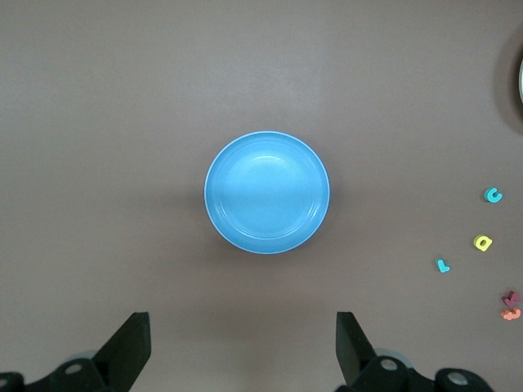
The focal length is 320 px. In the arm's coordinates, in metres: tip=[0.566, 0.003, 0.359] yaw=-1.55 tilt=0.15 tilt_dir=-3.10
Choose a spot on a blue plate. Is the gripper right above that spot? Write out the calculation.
Blue plate: pixel (267, 192)
Where the gripper would land: (256, 186)
Gap right in the picture: about 0.018 m
Gap up in the picture: about -0.010 m
Picture right, in the arm's axes = (cos(yaw), sin(yaw)) = (cos(-1.55), sin(-1.55)) = (0.021, -1.000)
Picture up, in the arm's axes = (-sin(yaw), cos(yaw)) = (1.000, 0.021)
Move = gap right * picture right + gap up * picture up = 0.018 * (0.021, -1.000) + (-0.010) * (1.000, 0.021) = (-0.010, -0.018) m
Target = tip + move = (0.566, 0.003) + (-0.010, -0.018) = (0.556, -0.015) m
Distance to move = sqrt((-0.010)^2 + (-0.018)^2) = 0.021 m
Lined up (within 0.02 m)? 0.021 >= 0.02, so no
